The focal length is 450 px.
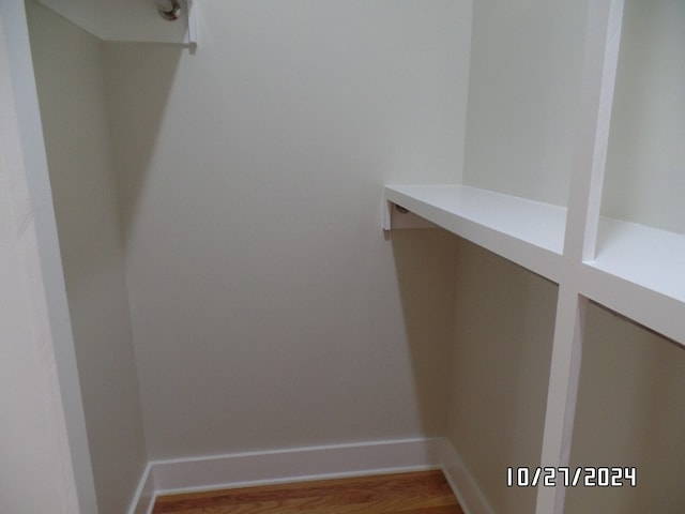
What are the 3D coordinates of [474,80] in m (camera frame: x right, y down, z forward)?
(0.38, -0.50, 1.28)

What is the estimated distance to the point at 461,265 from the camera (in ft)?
4.70

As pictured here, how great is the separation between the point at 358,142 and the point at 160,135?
21.8 inches

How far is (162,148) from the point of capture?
1.24 m

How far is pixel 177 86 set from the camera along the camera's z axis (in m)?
1.21

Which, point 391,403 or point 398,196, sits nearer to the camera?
point 398,196

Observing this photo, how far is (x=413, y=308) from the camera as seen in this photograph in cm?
147

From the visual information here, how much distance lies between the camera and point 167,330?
136cm

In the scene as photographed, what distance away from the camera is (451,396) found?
155 centimetres

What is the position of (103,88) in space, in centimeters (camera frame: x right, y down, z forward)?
(-63, -44, 118)

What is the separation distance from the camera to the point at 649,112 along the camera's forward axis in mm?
665

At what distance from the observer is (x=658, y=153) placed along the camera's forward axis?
65 cm

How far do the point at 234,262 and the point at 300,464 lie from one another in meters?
0.73

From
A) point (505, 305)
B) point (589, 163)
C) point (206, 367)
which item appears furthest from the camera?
point (206, 367)

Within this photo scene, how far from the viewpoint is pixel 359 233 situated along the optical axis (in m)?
1.38

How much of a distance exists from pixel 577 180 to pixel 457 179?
948 mm

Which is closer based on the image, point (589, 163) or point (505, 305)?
point (589, 163)

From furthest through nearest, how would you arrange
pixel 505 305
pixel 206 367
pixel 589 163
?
pixel 206 367 → pixel 505 305 → pixel 589 163

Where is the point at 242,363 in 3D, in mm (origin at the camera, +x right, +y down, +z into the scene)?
(-318, 338, 1425)

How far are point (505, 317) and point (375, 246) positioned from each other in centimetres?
44

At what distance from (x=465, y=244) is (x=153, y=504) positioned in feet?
4.18

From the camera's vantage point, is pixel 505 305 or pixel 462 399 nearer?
pixel 505 305

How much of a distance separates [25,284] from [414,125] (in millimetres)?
1070
